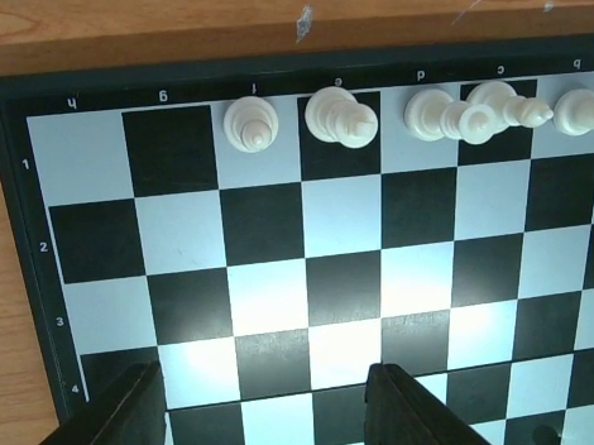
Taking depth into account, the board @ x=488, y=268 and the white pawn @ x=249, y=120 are 4.8 in apart.
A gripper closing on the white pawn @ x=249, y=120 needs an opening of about 0.8 in.
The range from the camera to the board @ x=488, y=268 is 8.3 in.
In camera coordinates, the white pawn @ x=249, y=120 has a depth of 7.0 in.
